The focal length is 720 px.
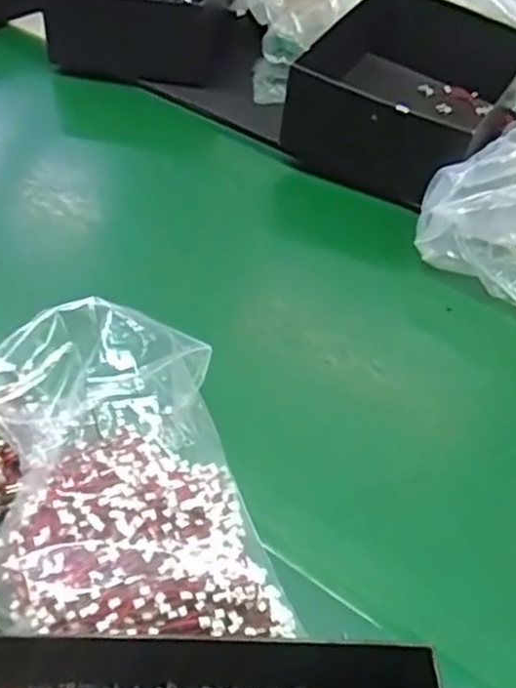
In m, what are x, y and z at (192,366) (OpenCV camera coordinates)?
(-0.043, 0.015, 0.480)

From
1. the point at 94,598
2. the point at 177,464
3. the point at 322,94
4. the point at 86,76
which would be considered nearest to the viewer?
the point at 94,598

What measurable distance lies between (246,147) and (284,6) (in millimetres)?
185

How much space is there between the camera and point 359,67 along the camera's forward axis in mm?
896

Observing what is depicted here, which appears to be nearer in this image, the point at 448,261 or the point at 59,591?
the point at 59,591

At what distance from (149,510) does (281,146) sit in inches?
19.99

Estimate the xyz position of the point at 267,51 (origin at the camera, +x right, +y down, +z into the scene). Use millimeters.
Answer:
(12, -343, 871)

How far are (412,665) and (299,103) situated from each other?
1.878ft

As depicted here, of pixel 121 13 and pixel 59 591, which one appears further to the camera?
pixel 121 13

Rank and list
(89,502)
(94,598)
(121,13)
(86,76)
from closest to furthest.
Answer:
1. (94,598)
2. (89,502)
3. (121,13)
4. (86,76)

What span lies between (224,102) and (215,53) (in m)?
0.226

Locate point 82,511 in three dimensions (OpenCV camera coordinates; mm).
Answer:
(-92, 89, 378)

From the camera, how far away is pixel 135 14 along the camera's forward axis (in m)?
0.826

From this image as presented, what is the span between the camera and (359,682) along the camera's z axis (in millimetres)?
327

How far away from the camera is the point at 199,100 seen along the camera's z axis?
0.883 m

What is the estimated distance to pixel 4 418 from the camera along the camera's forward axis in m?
0.438

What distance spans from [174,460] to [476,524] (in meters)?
0.383

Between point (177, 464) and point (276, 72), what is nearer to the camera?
point (177, 464)

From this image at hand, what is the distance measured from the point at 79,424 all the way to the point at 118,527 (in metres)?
0.095

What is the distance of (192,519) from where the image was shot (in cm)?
38.1

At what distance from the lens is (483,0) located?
0.842 metres

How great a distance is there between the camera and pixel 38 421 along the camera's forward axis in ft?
1.449

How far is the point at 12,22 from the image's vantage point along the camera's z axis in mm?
982
